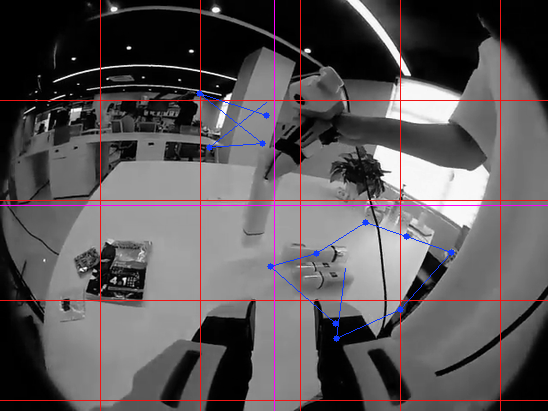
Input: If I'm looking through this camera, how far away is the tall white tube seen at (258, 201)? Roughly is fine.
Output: Roughly 295 mm from the viewpoint.
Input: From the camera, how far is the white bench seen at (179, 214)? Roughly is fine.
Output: The white bench seen at (179, 214) sits about 434 mm away.
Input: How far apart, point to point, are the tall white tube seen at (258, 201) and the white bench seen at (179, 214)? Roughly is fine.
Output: Around 274 mm, point to point.
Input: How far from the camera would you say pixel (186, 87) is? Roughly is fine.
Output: Close to 4284 mm.
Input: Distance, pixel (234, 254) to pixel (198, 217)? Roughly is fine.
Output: Somewhere around 166 mm.
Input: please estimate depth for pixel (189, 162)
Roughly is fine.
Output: 947 mm from the camera.
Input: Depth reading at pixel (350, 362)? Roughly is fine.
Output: Around 47 mm.
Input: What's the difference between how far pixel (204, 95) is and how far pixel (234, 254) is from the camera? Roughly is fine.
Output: Something like 4367 mm.
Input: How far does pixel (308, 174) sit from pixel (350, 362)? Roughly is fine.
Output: About 3241 mm apart.
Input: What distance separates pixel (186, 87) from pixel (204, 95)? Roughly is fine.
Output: Around 716 mm, point to point.
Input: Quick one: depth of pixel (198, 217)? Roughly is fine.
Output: I'd estimate 448 mm.
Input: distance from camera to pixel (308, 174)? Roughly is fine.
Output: The depth is 3154 mm.
